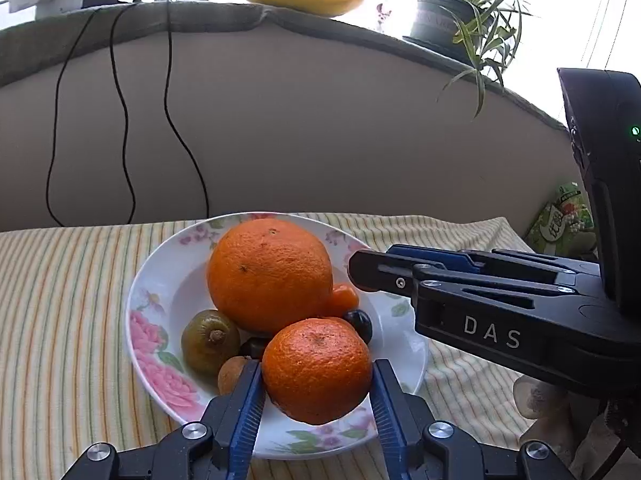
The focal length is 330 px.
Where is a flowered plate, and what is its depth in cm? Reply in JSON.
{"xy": [163, 292], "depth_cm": 18.0}
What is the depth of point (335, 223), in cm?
30.9
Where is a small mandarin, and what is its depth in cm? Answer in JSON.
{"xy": [317, 368], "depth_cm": 10.0}
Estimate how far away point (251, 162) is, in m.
0.418
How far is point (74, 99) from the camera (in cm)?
25.4
